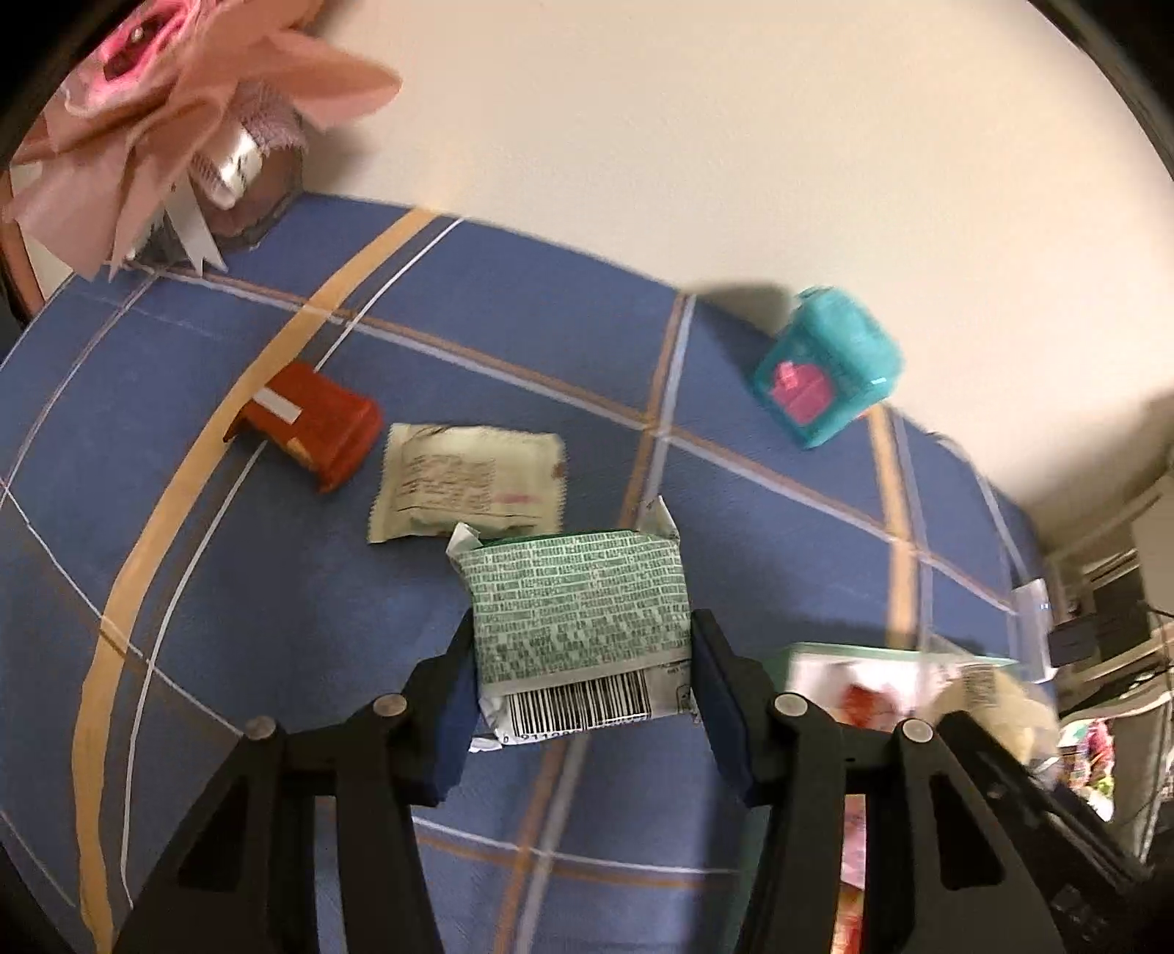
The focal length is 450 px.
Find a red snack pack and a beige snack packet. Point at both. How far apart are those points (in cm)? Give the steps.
Red snack pack: pixel (320, 422), depth ~ 18.0 cm
Beige snack packet: pixel (499, 481), depth ~ 19.8 cm
Difference in the image plane ~ 8.8 cm
Depth difference = 19.8 - 18.0 = 1.8 cm
Total distance = sqrt(difference in the image plane**2 + depth difference**2) = sqrt(8.8**2 + 1.8**2) = 9.0 cm
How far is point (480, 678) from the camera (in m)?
0.098
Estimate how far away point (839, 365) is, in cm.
23.6
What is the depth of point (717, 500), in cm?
24.7
